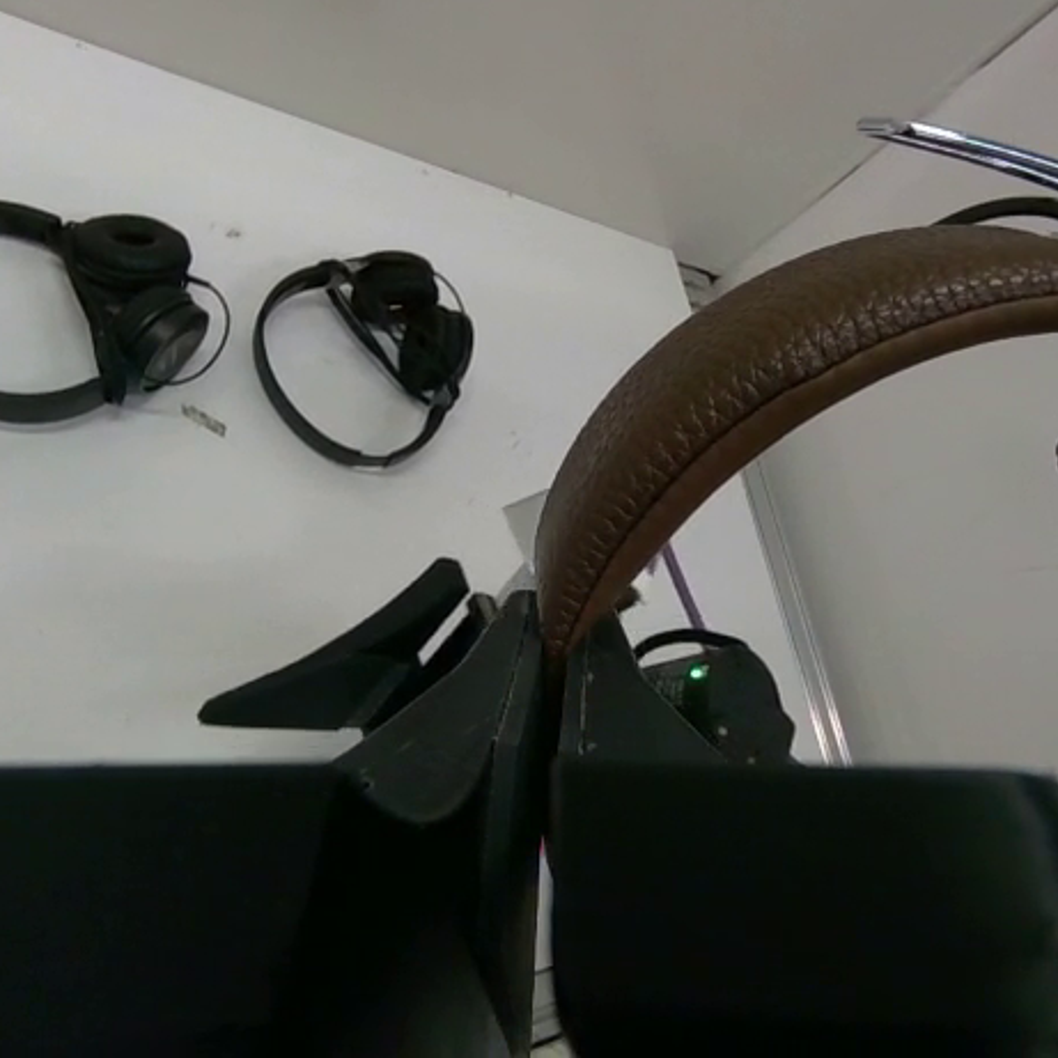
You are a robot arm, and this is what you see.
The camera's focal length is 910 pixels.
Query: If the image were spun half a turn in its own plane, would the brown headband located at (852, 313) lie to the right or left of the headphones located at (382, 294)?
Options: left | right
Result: left
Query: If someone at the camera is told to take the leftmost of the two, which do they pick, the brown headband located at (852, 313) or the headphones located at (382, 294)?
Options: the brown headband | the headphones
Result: the headphones
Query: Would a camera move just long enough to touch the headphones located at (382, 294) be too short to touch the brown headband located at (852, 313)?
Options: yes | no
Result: no
